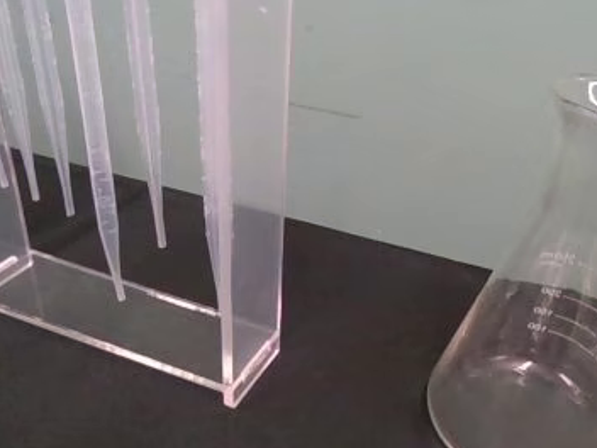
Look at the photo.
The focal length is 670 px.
Input: Estimate the camera's range to the flask near x=545, y=353.
Output: 23.5 cm
Input: is the surface at x=445, y=268 closer than 16 cm to the camera
Output: no
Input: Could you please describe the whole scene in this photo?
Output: A clear plastic rack holding several translucent, tapered plastic pipettes stands on a black surface. To the right is a clear glass conical flask with white graduation markings, partly cut off by the edge of the photo. Behind them is a plain grey-green wall.
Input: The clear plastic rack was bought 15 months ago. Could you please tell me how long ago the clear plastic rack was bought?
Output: The clear plastic rack was bought 15 months ago.
Input: I need to know which is nearer the camera, the surface at x=394, y=134 or the surface at x=112, y=302.
Output: the surface at x=112, y=302
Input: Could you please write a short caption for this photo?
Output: Plastic pipettes in a clear rack beside a glass conical flask on a black surface.
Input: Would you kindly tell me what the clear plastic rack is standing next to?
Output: The clear plastic rack is standing next to a glass conical flask.
